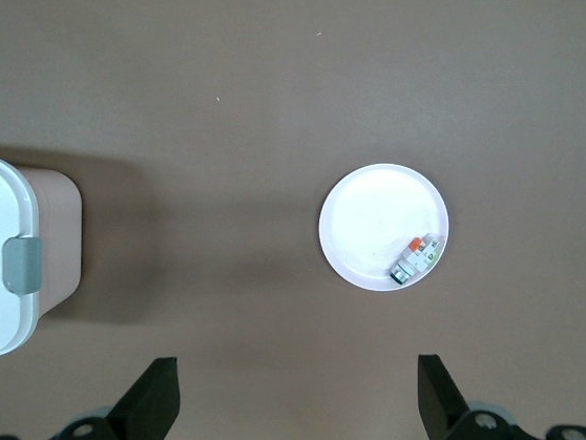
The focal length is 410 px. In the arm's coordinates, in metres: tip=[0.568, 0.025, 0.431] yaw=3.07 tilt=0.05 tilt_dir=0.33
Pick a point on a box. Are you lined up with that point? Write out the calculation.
Box: pixel (13, 260)
Spot straight below the gripper: (327, 217)
Gap right in the image ≈ -0.349 m
Gap up in the image ≈ -0.024 m
Image right, in the arm's axes = (cos(yaw), sin(yaw)) = (cos(3.07), sin(3.07)) = (-0.997, 0.072)
Image up, in the arm's axes = (-sin(yaw), cos(yaw)) = (-0.072, -0.997)
Move = gap right × image right + gap up × image up = -0.349 × (-0.997, 0.072) + (-0.024) × (-0.072, -0.997) = (0.350, -0.001) m
Goal = tip + move = (0.568, 0.025) + (0.350, -0.001) = (0.918, 0.024) m
Length of the move = √(0.350² + (-0.001)²) = 0.350 m
Lined up (within 0.02 m)? 0.350 ≥ 0.02, so no
